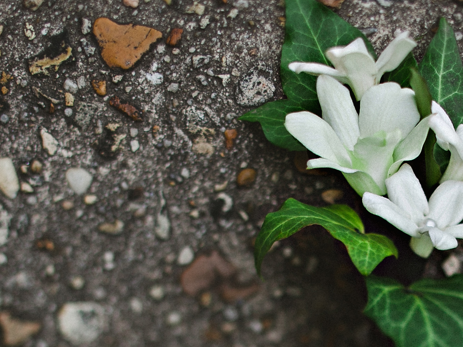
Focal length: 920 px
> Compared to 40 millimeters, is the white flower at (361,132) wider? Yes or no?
no
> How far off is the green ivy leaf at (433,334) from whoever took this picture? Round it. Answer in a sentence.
Along the camera's viewing axis, the green ivy leaf at (433,334) is 17 centimeters out.
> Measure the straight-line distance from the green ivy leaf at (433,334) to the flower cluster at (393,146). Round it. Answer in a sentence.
The green ivy leaf at (433,334) and the flower cluster at (393,146) sit about 4 centimeters from each other.
